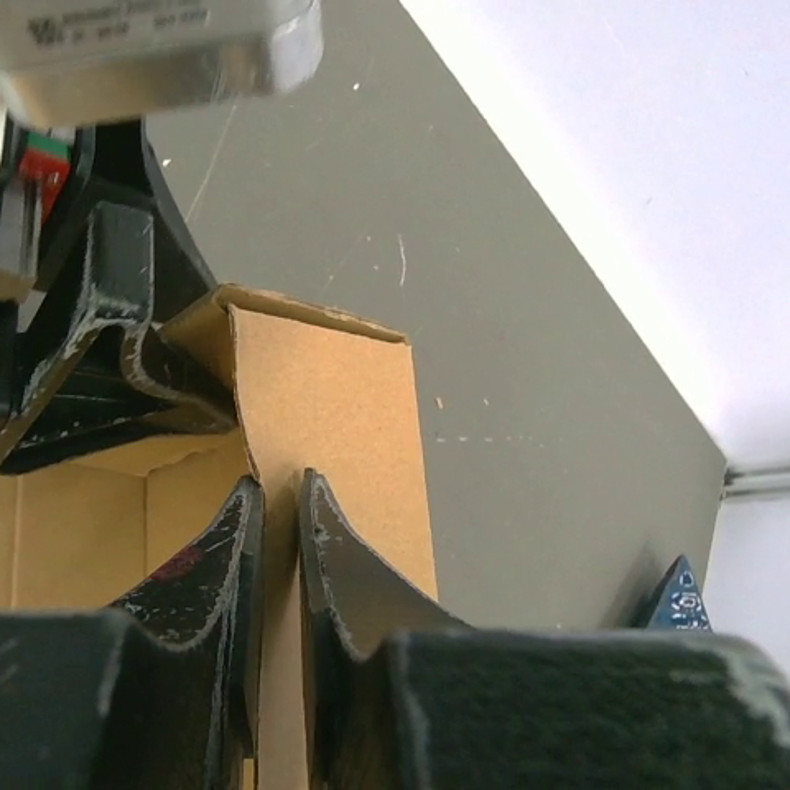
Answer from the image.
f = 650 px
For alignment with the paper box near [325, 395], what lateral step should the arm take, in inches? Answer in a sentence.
The left-right offset of the paper box near [325, 395] with respect to the end effector is 0.4 inches to the right.
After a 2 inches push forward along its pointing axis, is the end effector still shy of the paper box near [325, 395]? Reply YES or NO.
NO
